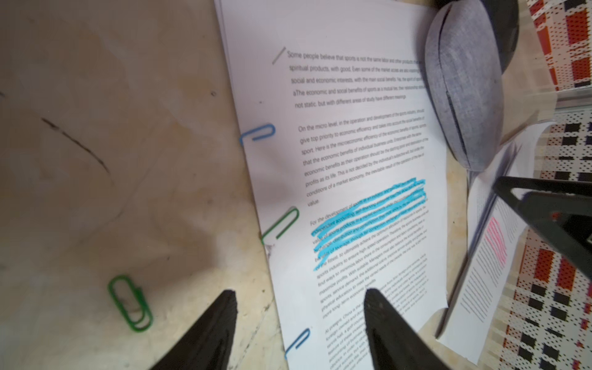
In this image, would the blue paperclip at (262,127) be right or left of the green paperclip at (136,290)?
=> right
Relative to the green paperclip at (136,290), is the blue paperclip at (262,127) up or down in the image?
=> up
